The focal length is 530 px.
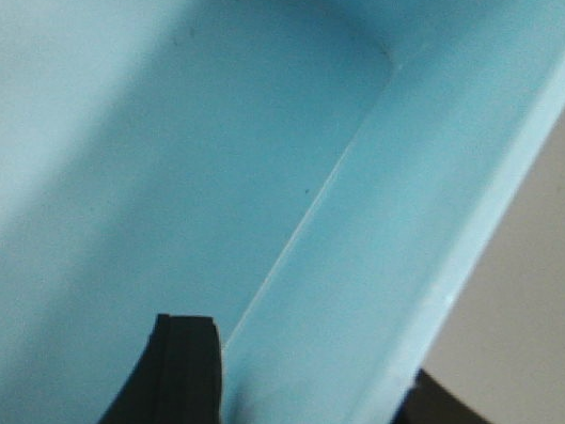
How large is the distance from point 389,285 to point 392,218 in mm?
28

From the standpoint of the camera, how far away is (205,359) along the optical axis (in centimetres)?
9.0

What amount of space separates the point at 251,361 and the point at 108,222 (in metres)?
0.077

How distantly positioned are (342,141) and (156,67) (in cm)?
7.4

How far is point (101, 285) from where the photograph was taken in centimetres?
19.2

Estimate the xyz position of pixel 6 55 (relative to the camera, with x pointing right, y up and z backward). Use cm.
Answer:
(-9.6, 5.5, -18.2)

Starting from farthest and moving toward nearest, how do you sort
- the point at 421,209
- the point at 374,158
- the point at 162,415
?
the point at 374,158 → the point at 421,209 → the point at 162,415

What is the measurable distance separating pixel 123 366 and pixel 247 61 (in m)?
0.119

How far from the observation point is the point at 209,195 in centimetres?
19.3

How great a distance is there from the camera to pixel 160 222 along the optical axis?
7.60 inches

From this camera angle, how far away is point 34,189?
18.8cm

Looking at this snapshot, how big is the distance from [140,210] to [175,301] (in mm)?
36

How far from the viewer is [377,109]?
20.0 cm

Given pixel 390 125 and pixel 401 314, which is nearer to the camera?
pixel 401 314

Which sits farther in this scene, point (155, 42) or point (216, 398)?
point (155, 42)

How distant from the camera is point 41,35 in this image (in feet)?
0.603

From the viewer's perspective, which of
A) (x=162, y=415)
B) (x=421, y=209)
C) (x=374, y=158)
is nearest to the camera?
(x=162, y=415)

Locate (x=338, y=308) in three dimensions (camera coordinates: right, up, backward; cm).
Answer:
(1.2, -2.0, -11.2)

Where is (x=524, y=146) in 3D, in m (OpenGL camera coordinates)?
(0.040, 0.011, -0.089)

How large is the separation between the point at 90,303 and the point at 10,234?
37 millimetres

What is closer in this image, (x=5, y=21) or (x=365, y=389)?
(x=365, y=389)

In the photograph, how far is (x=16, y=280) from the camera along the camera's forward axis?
0.186 m

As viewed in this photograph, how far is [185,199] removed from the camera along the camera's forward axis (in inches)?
7.57
